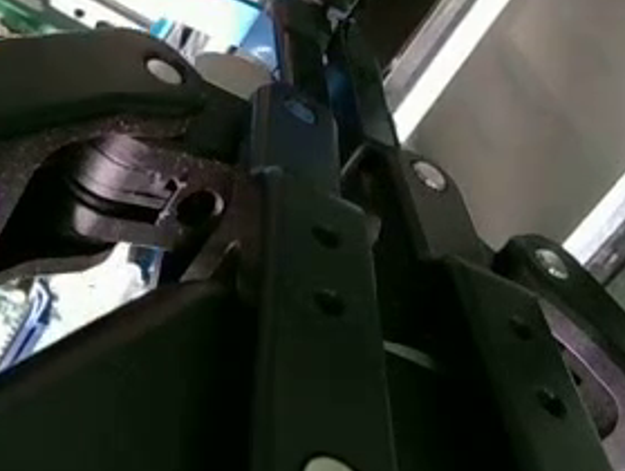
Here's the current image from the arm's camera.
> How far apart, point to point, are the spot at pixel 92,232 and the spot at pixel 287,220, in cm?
Looks like 3 cm.
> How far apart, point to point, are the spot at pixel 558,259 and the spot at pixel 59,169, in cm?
Looks like 7 cm.
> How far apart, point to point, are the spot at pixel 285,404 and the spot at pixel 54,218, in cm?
Looks like 5 cm.
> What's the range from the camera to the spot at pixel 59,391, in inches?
Roughly 3 in.
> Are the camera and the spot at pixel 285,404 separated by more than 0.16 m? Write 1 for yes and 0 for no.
0
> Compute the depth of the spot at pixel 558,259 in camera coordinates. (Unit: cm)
Its depth is about 13 cm.
